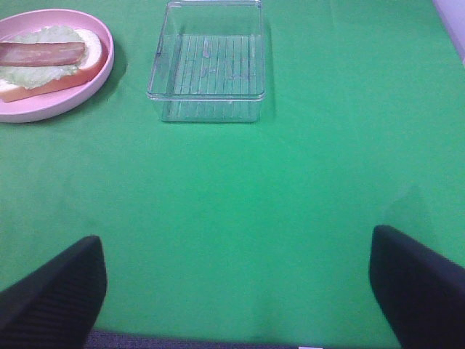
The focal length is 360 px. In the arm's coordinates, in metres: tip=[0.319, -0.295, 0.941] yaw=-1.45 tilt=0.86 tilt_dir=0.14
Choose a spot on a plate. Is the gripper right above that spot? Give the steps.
Plate: pixel (41, 107)
Where the gripper would land: (231, 321)
Gap right in the image ≈ -0.220 m
Gap up in the image ≈ 0.229 m
Image right, in the arm's axes = (cos(yaw), sin(yaw)) = (cos(-1.45), sin(-1.45)) = (0.121, -0.993)
Image up, in the arm's axes = (-sin(yaw), cos(yaw)) = (0.993, 0.121)
Move = gap right · image right + gap up · image up = -0.220 · (0.121, -0.993) + 0.229 · (0.993, 0.121) = (0.201, 0.246) m
New position = tip + move = (0.319, -0.295) + (0.201, 0.246) = (0.520, -0.049) m
Distance to move = √(0.201² + 0.246²) = 0.318 m
Lined up (within 0.02 m)? 0.318 ≥ 0.02, so no
